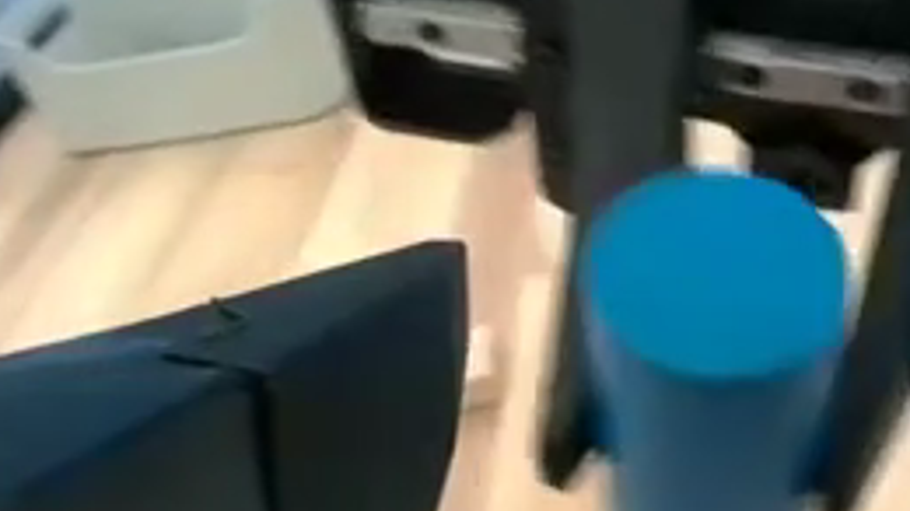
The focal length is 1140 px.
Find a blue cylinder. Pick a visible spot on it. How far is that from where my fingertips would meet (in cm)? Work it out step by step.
Where the fingertips would meet: pixel (680, 292), depth ~ 11.0 cm
Blue cylinder: pixel (715, 274), depth ~ 12.4 cm
Ahead = object depth - fingertip depth = 12.4 - 11.0 = 1.4 cm
Right of the fingertips ~ 0.5 cm
Down from the fingertips ~ 0.1 cm
Straight-line distance = sqrt(ahead**2 + right**2 + down**2) = sqrt(1.4**2 + 0.5**2 + 0.1**2) = 1.5 cm
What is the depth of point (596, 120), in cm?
17.5
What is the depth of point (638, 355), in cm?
11.9
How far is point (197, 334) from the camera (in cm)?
7.1
